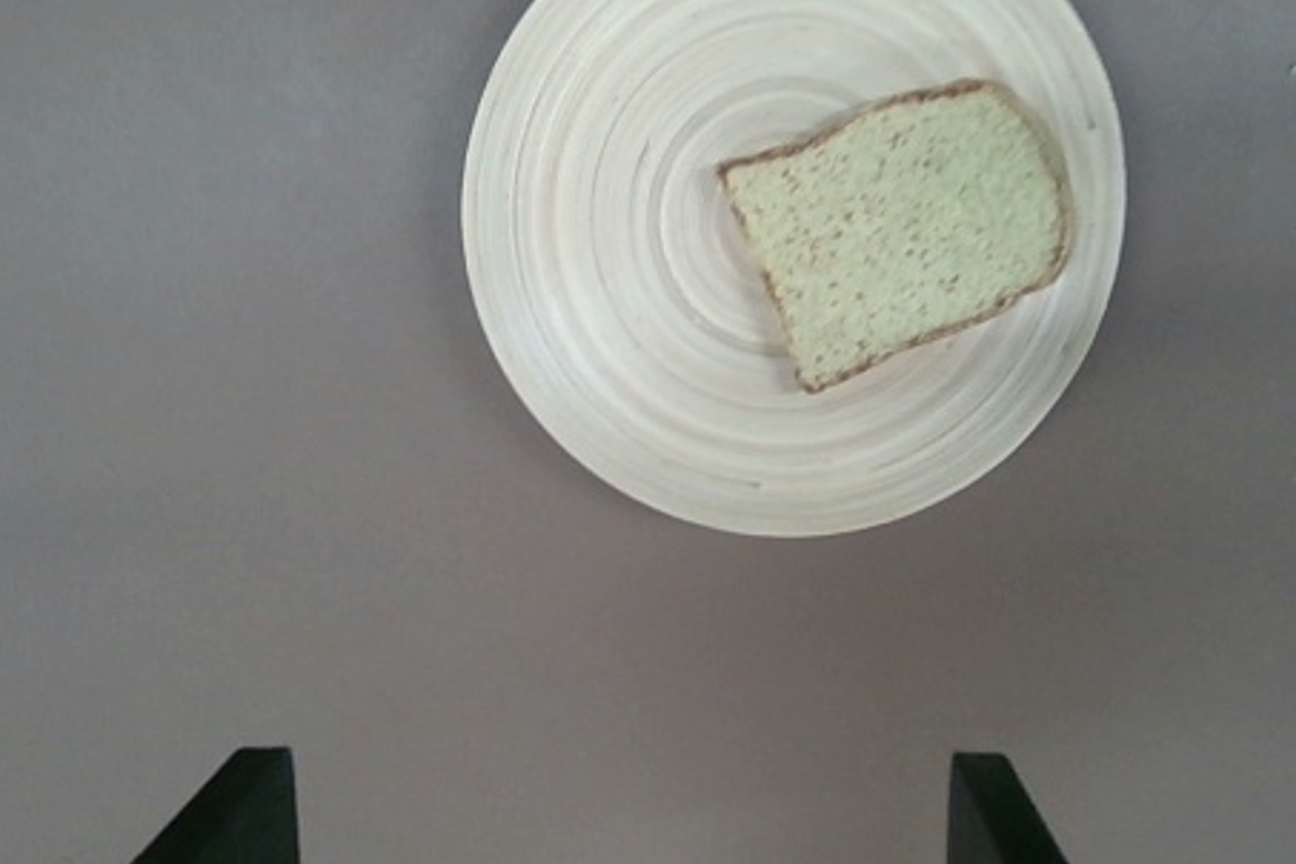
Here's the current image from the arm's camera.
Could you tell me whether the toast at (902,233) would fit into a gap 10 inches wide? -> Yep.
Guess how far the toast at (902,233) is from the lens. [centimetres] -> 51 centimetres.
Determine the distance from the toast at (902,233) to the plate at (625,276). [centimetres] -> 13 centimetres.
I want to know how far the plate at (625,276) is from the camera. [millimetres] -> 536 millimetres.
